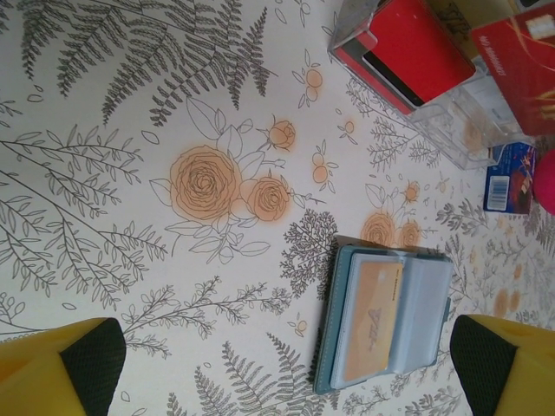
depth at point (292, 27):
20 centimetres
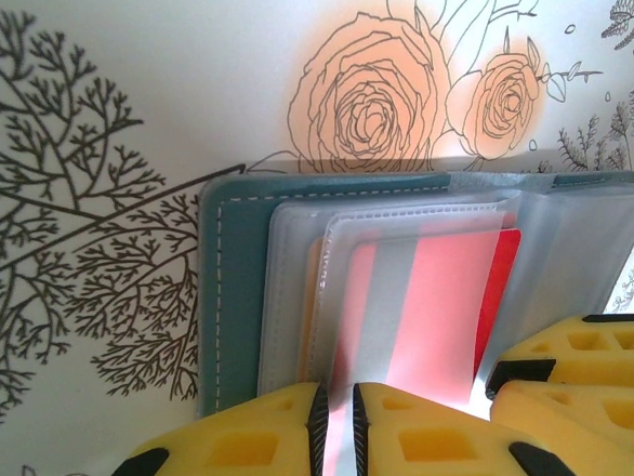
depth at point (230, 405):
9 centimetres
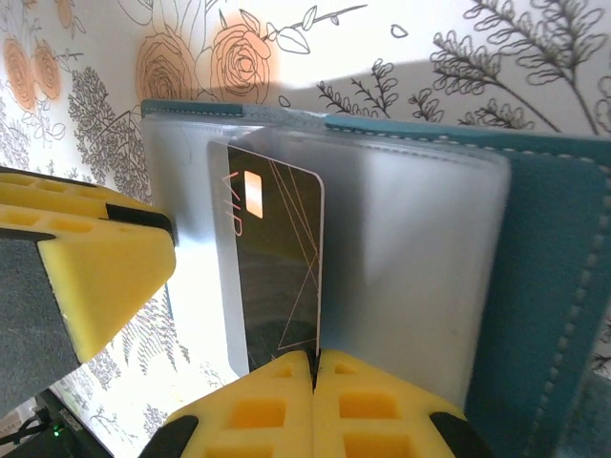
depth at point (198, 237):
12 centimetres
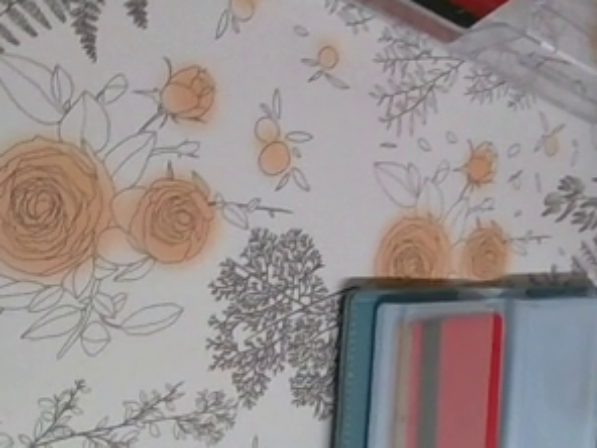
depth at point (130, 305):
24 centimetres
